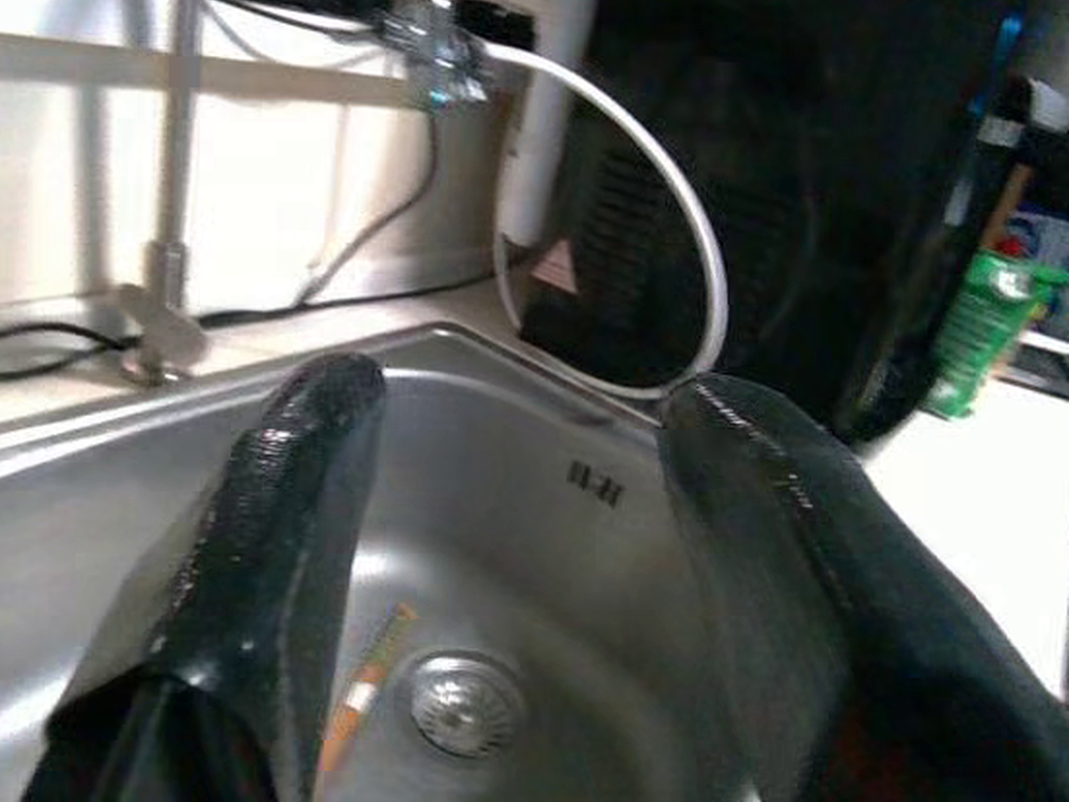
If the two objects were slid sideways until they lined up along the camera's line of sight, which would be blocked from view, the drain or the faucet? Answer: The drain.
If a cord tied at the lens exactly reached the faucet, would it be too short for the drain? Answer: Yes.
